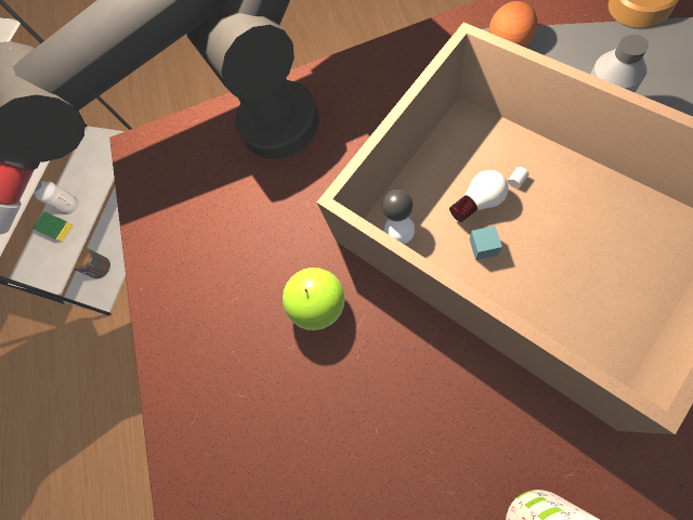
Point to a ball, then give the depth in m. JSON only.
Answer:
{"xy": [514, 23], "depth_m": 0.617}

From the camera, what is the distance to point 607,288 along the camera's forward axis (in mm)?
533

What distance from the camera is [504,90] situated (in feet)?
1.935

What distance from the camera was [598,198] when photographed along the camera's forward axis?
57.2 cm

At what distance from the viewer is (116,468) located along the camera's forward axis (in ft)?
3.981

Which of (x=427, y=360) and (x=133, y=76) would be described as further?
(x=133, y=76)

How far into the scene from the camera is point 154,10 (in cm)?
46.6

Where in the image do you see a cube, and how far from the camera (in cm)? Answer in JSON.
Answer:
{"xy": [485, 243], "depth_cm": 54.7}

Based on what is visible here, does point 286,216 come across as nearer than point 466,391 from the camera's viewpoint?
No

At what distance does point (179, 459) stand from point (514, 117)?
63.6cm

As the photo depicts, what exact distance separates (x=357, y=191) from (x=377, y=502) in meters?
0.363

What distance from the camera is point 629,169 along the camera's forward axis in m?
0.563

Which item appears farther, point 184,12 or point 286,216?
point 286,216

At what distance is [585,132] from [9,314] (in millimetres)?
1684

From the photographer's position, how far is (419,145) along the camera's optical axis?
2.085 feet

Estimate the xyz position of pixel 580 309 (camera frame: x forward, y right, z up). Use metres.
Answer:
(0.531, 0.281, -0.059)

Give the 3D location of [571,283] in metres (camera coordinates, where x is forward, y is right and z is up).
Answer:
(0.542, 0.276, -0.029)

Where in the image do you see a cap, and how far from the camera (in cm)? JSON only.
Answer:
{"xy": [518, 178], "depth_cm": 58.0}

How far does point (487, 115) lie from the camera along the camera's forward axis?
0.640 meters

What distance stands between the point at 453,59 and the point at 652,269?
35.5 cm
